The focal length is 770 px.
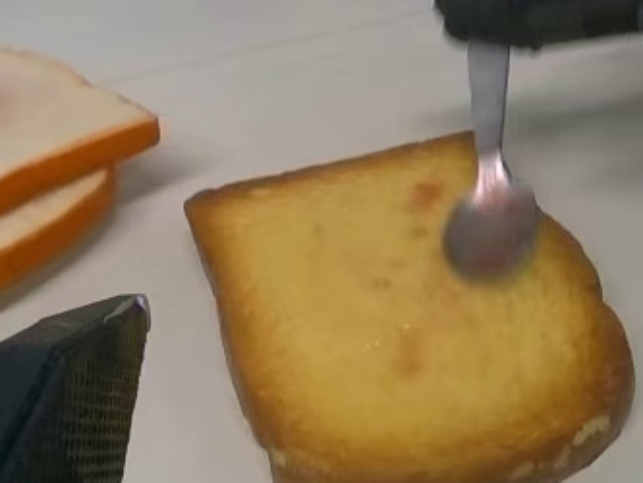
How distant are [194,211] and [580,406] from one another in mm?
143

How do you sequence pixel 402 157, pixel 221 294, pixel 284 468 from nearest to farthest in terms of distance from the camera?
pixel 284 468 → pixel 221 294 → pixel 402 157

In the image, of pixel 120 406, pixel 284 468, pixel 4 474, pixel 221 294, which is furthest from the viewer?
pixel 221 294

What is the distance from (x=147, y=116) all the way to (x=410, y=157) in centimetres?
9.8

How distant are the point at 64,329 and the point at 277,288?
14.4 cm

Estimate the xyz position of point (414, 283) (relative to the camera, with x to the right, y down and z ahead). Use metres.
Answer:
(0.027, 0.013, 0.222)

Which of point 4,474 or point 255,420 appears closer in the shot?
point 4,474

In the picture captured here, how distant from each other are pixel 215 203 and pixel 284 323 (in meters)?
0.067

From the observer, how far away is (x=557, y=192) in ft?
0.899

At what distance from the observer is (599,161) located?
0.285 metres

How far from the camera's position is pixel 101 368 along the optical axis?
8.5 cm

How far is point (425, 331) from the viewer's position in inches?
8.12

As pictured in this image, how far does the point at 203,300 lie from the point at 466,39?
4.80 inches

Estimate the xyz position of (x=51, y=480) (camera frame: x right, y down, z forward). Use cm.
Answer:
(-2.5, 2.2, 7.0)

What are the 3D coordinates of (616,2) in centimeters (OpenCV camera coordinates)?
(8.8, -7.1, 22.6)

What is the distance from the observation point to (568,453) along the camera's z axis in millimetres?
182

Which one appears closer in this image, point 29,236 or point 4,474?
point 4,474

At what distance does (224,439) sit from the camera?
0.204m

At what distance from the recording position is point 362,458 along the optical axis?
0.585 ft

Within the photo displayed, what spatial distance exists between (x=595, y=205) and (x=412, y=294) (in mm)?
89

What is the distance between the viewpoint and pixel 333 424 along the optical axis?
0.186m

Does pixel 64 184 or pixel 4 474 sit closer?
pixel 4 474

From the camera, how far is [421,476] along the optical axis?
0.175 metres
